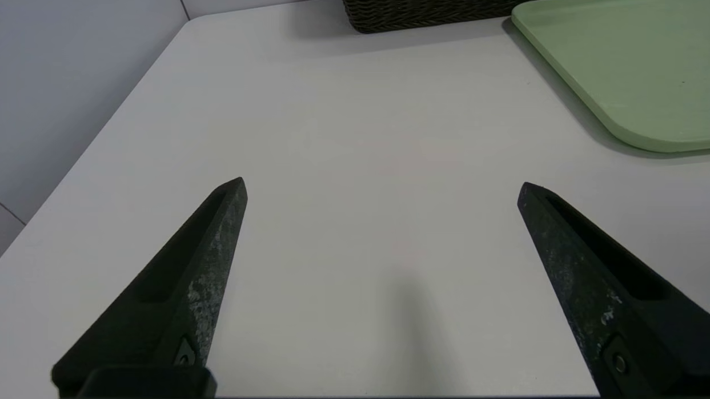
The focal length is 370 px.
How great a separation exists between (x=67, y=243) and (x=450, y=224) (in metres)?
0.258

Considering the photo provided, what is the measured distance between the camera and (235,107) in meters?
0.354

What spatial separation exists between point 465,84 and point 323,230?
0.197 metres

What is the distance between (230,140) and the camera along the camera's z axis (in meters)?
0.314

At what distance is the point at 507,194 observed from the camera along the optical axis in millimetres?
231

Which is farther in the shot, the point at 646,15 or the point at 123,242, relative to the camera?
the point at 646,15

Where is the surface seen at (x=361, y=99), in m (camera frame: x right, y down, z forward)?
(0.006, -0.091, 0.335)

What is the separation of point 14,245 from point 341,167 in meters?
0.238

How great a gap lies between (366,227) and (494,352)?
98mm

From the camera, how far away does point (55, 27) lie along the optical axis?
1.145 feet

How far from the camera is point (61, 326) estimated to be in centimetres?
20.3

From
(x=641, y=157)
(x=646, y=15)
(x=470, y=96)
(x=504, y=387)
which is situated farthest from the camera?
(x=646, y=15)

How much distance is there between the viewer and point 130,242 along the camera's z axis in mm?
243

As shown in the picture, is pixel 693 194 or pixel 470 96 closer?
pixel 693 194

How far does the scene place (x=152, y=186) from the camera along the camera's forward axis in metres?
0.284

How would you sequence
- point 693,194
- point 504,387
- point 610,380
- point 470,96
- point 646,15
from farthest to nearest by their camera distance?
point 646,15 → point 470,96 → point 693,194 → point 504,387 → point 610,380

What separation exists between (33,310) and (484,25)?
46.8cm

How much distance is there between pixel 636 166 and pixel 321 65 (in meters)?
0.294

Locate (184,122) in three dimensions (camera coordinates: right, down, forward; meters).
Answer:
(-0.161, -0.073, 0.346)

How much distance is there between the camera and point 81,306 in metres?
0.211

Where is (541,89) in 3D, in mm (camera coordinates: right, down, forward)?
(156, -92, 308)

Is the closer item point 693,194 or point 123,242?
point 693,194

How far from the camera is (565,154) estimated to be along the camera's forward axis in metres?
0.249
